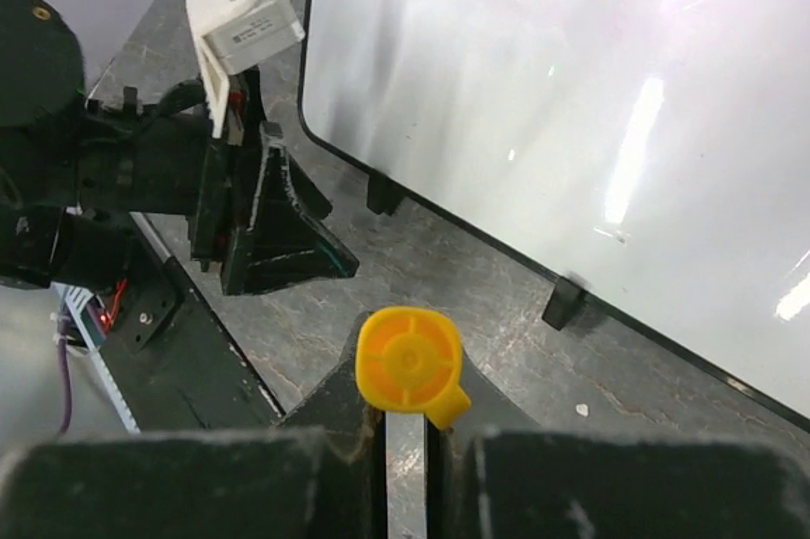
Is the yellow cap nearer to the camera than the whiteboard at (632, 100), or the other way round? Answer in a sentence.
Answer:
It looks like the yellow cap is nearer.
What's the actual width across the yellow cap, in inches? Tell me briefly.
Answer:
0.6 in
